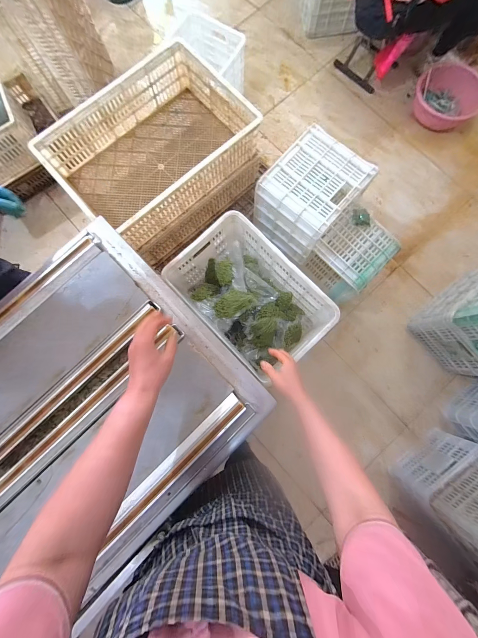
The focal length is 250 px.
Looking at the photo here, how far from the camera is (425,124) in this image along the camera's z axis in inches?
57.51

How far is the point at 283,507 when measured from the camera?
535mm

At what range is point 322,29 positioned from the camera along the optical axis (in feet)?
5.01

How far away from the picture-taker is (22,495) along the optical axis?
1.723ft

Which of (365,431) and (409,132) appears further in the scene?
(409,132)

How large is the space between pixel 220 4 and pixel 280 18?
388 mm

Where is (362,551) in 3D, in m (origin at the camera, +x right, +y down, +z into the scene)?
(0.132, 0.248, 0.270)

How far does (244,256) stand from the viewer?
102.3 cm

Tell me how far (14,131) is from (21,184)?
1.347 ft

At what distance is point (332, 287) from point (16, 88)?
1.95 meters

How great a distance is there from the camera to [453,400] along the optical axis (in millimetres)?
1248

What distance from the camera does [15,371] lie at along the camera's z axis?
57.6cm

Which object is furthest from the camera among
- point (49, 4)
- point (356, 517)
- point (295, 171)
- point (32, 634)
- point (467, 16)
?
point (467, 16)

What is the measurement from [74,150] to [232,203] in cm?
60.4

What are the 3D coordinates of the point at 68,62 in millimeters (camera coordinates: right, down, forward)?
(-856, -1285, 1267)

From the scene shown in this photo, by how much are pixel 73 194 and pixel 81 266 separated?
0.35 meters

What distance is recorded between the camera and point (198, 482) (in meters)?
0.56

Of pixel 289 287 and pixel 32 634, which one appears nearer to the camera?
pixel 32 634

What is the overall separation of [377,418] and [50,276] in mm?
1461

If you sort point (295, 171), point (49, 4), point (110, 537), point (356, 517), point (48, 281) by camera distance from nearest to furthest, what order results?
point (356, 517) → point (110, 537) → point (48, 281) → point (295, 171) → point (49, 4)

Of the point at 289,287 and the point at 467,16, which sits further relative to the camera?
the point at 467,16

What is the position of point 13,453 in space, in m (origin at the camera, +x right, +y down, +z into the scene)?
(-0.482, 0.287, 0.539)

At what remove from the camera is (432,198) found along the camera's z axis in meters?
1.41
